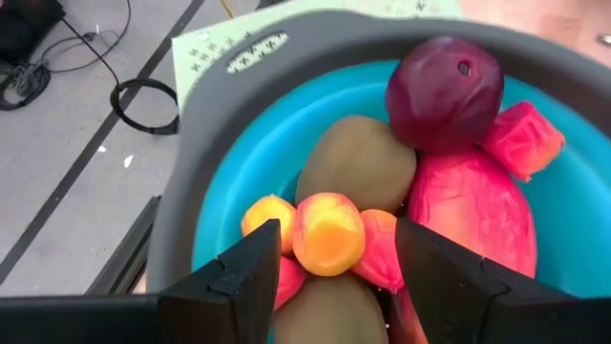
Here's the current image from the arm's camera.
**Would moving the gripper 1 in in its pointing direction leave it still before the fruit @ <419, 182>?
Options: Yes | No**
Yes

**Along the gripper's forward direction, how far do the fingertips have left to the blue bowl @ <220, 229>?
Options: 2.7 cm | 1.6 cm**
2.7 cm

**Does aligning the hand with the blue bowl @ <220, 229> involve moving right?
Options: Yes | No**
No

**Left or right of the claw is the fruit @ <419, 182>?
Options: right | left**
right

